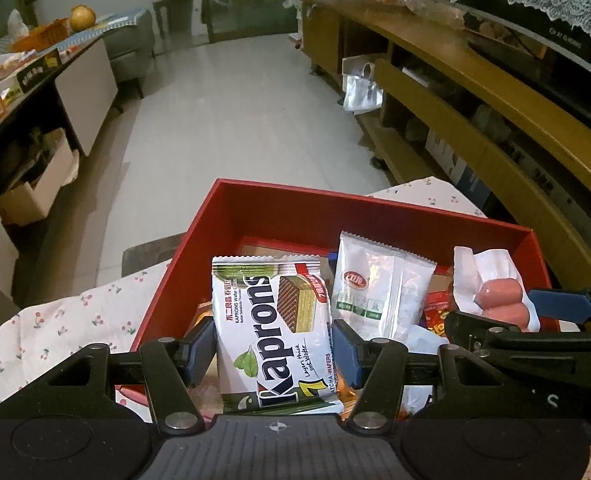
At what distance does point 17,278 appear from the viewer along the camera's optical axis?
466 millimetres

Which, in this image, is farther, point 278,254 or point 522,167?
point 522,167

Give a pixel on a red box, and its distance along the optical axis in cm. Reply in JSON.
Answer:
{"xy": [364, 212], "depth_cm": 25.9}

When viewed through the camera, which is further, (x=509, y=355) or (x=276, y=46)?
(x=276, y=46)

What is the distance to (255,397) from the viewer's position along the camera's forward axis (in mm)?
130

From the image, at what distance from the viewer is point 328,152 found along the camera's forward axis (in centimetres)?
92.8

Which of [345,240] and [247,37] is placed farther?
[247,37]

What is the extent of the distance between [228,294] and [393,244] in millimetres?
175

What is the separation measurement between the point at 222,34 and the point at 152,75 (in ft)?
2.699

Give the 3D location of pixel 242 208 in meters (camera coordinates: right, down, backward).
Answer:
(-0.048, -0.028, -0.283)

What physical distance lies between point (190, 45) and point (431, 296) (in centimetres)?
253.6

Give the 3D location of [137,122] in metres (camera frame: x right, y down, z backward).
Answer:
(-0.644, -0.495, -1.144)

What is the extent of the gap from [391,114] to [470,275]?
66.7 cm

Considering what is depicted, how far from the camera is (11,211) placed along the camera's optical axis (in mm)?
506

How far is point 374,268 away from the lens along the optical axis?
207mm

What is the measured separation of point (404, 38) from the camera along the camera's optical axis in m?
0.494

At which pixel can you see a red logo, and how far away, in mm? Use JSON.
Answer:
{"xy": [354, 280], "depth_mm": 201}

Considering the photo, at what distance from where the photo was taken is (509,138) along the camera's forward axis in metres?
0.378

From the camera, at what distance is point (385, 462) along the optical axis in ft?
0.152
